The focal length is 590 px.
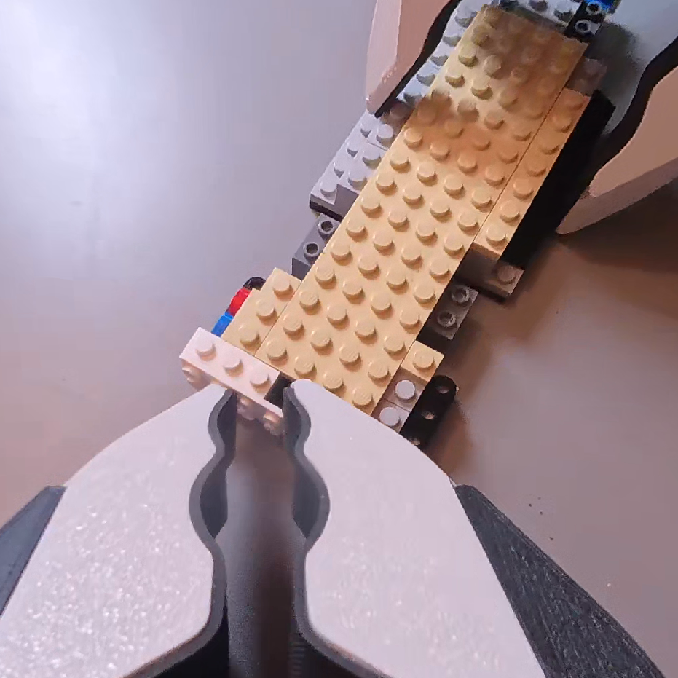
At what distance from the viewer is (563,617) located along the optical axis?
74 mm

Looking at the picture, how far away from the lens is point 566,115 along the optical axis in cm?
18.2

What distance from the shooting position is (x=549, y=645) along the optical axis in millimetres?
69

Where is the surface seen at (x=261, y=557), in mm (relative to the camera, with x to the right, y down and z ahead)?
(-21, 57, 143)

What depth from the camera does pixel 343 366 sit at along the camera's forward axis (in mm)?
147

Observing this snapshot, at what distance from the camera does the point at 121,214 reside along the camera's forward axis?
7.13 inches

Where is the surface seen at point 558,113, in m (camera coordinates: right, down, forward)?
(0.057, -0.058, 0.182)

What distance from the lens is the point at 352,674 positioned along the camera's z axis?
6.3cm

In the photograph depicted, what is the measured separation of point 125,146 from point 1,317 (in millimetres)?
68

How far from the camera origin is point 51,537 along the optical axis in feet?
0.250

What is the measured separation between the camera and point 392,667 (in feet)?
0.209

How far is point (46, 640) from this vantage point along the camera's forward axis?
0.061m

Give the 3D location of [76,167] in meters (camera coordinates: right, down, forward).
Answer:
(-0.084, -0.053, 0.186)

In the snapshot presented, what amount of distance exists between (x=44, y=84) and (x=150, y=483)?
166 mm

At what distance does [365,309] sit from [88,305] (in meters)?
0.081
